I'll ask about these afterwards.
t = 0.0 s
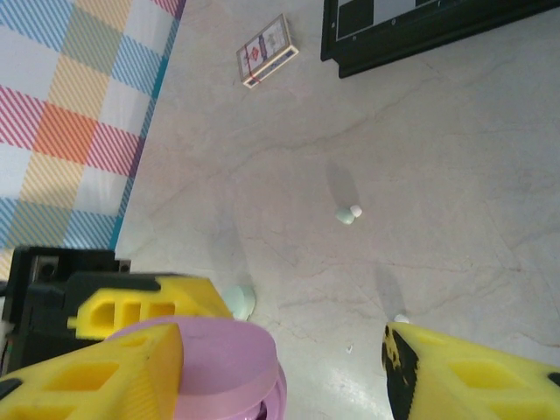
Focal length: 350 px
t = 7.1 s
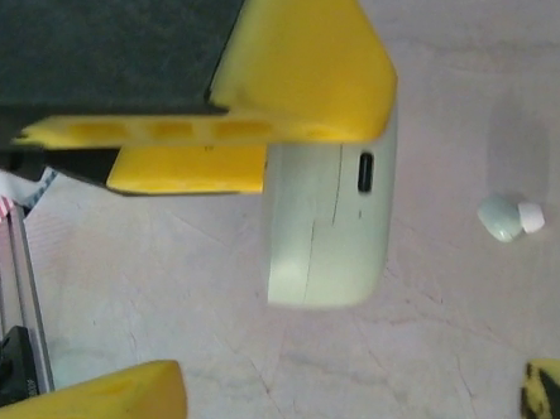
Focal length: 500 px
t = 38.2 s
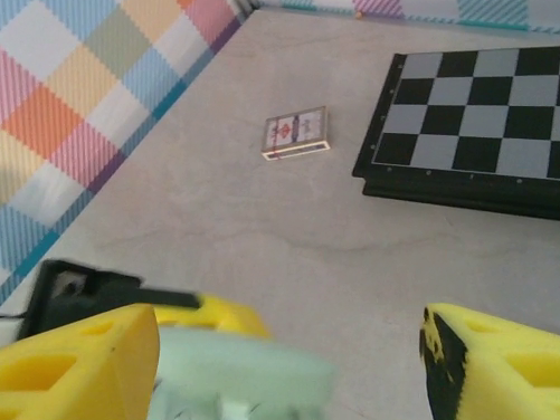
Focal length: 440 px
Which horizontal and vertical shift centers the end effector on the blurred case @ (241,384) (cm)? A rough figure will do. left 1 centimeter and down 2 centimeters
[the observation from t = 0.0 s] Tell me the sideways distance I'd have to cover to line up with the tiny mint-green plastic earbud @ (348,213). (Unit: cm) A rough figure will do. right 7 centimeters
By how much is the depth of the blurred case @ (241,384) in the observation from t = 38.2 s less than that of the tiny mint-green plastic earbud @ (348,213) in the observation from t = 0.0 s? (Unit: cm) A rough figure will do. 24 centimeters
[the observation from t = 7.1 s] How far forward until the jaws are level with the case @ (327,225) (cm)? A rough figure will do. approximately 2 centimeters
